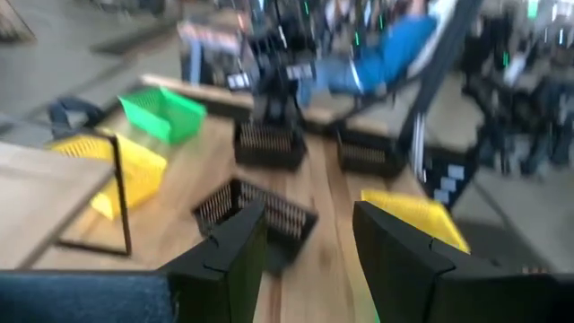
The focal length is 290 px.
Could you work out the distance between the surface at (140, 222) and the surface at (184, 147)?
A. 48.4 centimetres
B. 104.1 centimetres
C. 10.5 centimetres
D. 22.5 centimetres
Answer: D
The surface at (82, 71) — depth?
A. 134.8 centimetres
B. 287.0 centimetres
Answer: B
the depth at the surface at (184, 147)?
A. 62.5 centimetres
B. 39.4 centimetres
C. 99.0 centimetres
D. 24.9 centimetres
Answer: A
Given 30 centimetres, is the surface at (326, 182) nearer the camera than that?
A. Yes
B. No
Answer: B
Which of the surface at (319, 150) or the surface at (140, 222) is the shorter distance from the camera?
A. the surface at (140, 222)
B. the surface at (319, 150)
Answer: A
